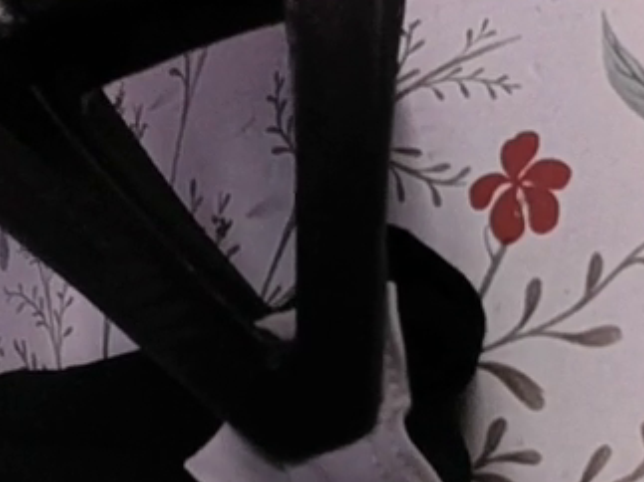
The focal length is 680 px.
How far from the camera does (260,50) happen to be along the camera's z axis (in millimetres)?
153

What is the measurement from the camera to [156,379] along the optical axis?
5.25 inches

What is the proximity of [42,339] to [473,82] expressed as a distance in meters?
0.131

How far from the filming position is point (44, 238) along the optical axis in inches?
2.81

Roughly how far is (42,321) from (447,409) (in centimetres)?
12.1

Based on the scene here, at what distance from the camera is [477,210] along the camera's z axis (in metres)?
0.114

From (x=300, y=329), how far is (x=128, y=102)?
120 millimetres

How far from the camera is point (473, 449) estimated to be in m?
0.104

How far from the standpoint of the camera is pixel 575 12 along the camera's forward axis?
0.368 ft

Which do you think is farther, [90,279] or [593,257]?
[593,257]

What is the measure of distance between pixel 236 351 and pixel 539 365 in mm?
49

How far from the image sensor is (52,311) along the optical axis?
0.176 metres

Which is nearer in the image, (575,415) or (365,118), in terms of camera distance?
(365,118)

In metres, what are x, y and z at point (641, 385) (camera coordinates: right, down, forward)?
(0.047, 0.021, 0.092)

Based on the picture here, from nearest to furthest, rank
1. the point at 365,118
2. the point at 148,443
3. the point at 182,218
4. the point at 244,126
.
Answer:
1. the point at 365,118
2. the point at 182,218
3. the point at 148,443
4. the point at 244,126

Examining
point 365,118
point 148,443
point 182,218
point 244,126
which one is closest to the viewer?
point 365,118

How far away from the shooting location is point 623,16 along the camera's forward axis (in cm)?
10.7

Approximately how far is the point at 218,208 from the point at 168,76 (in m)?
0.045

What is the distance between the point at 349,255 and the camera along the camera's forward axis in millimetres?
75

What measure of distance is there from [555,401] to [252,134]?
8.6cm

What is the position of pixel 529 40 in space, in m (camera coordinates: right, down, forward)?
(0.036, -0.037, 0.116)

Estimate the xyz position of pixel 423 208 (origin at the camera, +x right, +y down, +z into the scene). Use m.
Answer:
(0.018, -0.006, 0.120)

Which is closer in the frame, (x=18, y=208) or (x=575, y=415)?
(x=18, y=208)
